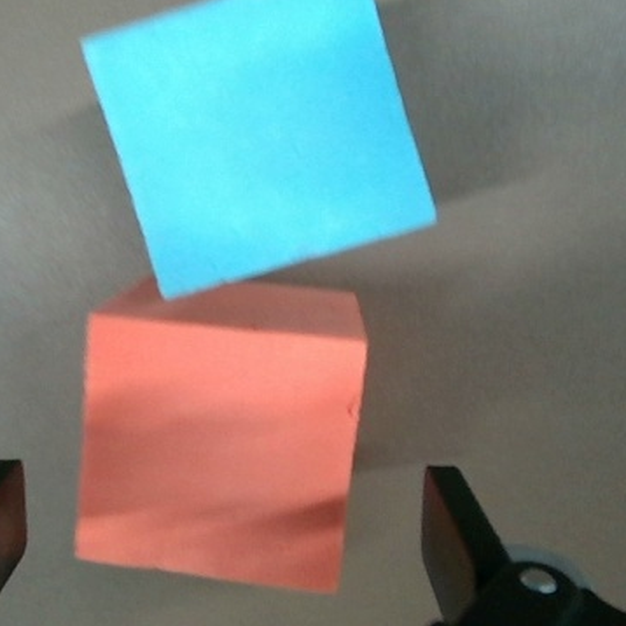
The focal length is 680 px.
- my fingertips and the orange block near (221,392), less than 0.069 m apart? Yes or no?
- Yes
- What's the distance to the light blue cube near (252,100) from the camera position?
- 0.141 m
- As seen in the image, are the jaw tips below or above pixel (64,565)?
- Above
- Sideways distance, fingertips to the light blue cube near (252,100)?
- Right: 0.007 m
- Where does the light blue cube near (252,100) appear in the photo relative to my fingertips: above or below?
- Above
